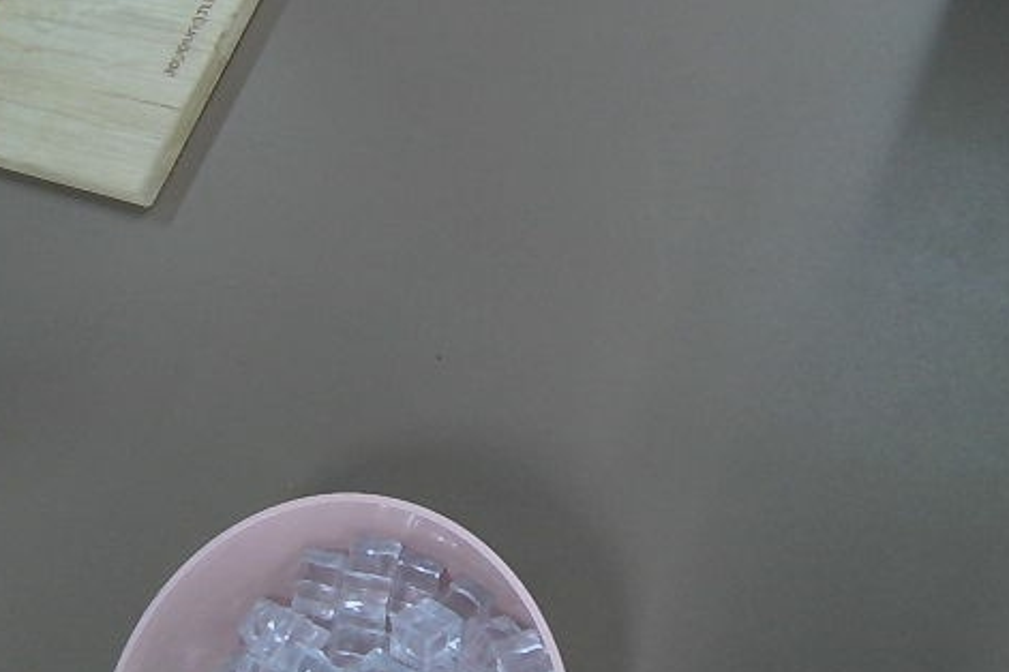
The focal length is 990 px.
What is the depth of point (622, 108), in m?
0.557
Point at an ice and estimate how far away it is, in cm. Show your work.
Pixel: (427, 630)
Edge pixels: (426, 600), (426, 670)
Span in pixels = 670 − 600 = 70 px
Real span ≈ 2.9 cm
Distance = focal length × real span ÷ span in pixels = 990 × 2.9 ÷ 70 = 41.0 cm
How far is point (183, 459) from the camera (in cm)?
55.7
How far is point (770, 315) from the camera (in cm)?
49.1
